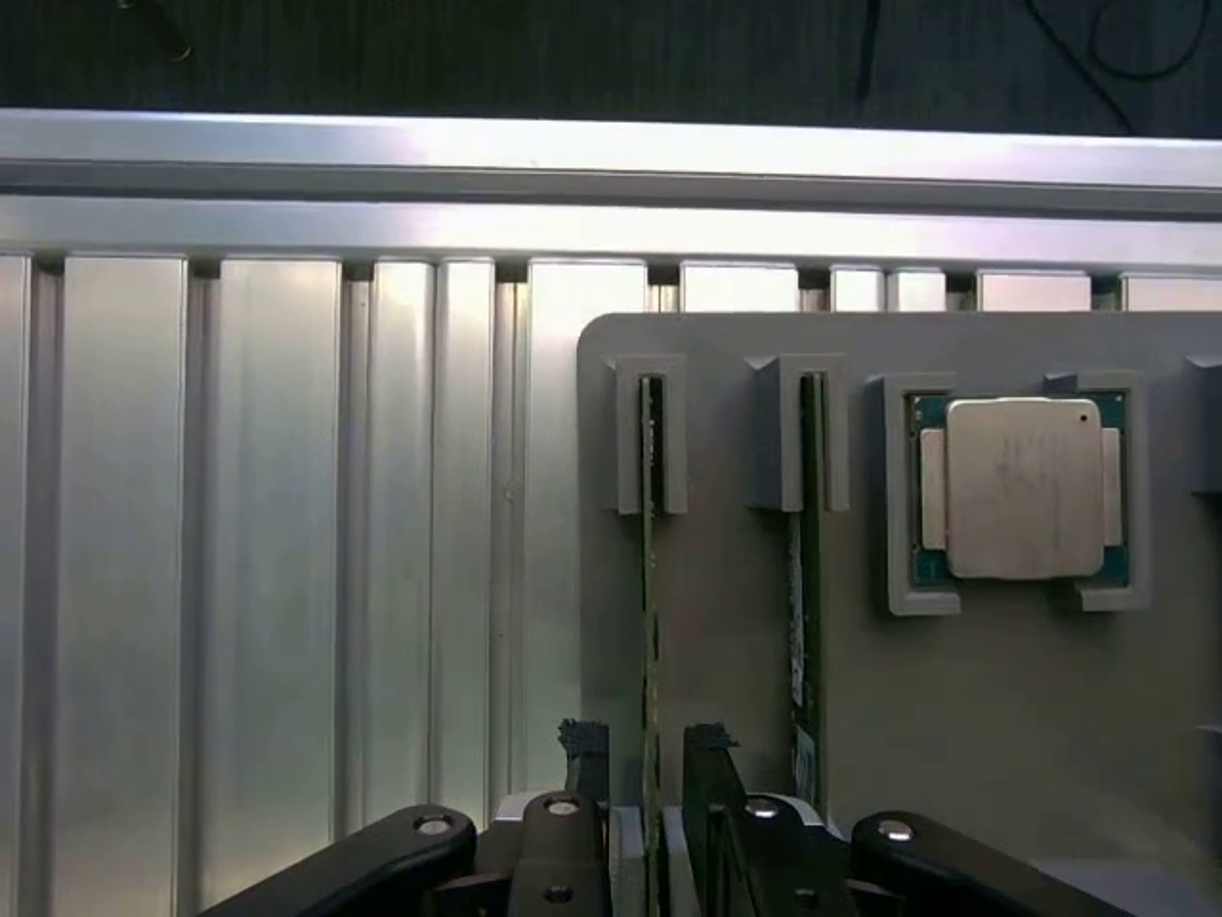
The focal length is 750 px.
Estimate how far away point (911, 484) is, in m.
0.18
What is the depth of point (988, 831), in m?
0.19
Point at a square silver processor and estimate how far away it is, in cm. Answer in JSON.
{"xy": [1024, 457], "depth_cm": 17.7}
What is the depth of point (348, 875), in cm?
8.1
